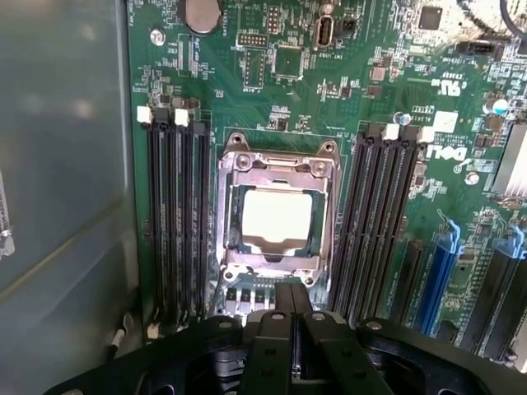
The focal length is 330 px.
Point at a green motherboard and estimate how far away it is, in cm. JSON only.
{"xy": [293, 76], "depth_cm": 18.2}
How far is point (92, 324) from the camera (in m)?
0.173
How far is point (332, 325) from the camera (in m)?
0.105
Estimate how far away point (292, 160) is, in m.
0.193
